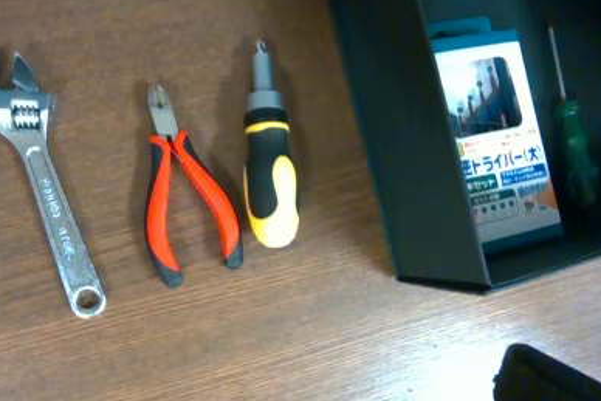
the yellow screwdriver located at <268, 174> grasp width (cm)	2.2
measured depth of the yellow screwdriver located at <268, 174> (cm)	26.9
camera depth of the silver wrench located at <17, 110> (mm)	261
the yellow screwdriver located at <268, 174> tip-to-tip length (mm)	118
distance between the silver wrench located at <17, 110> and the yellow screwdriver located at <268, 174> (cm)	13.6
